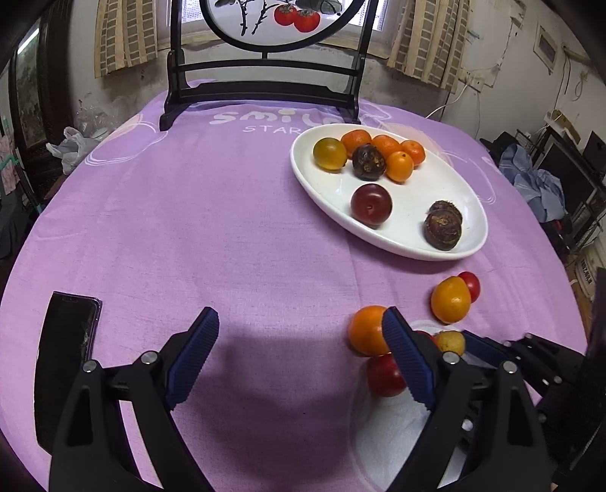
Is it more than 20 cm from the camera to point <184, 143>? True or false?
True
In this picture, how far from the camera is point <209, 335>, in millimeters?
Approx. 100 mm
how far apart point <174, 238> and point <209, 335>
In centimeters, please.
Approx. 11.9 cm
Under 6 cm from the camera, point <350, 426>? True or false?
False
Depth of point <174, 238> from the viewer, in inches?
Approx. 7.3 in
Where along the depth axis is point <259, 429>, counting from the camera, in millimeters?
Approx. 110 mm
